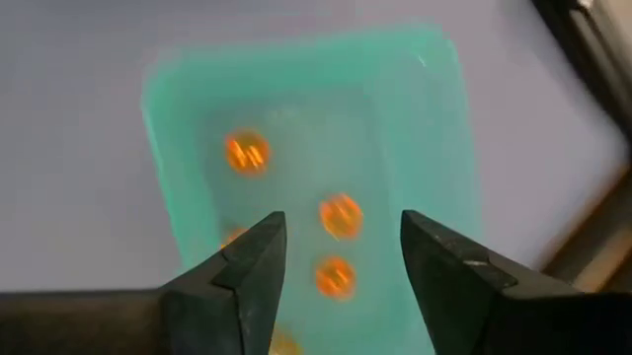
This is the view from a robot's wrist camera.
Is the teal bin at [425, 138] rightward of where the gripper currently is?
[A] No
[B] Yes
[B] Yes
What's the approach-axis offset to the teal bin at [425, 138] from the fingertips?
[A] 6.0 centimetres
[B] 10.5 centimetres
[B] 10.5 centimetres
